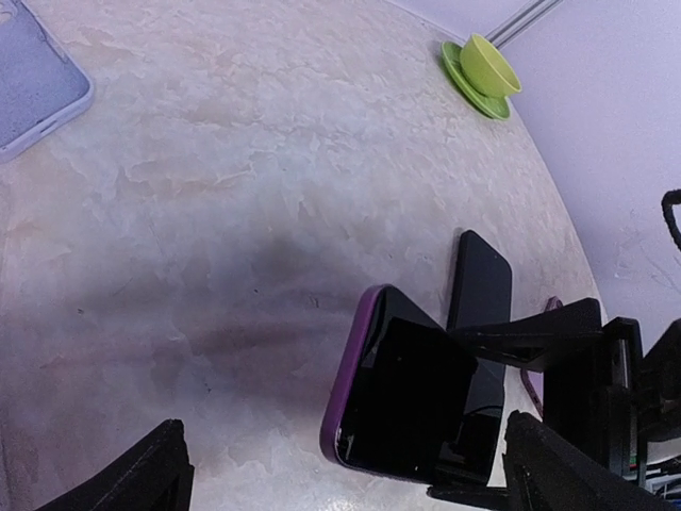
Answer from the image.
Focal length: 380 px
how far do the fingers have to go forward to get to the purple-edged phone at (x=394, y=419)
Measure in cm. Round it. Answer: around 3 cm
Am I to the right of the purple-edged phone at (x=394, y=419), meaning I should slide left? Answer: no
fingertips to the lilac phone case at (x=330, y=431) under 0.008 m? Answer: no
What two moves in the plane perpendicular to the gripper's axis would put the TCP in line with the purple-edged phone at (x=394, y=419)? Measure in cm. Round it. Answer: right 2 cm, down 3 cm
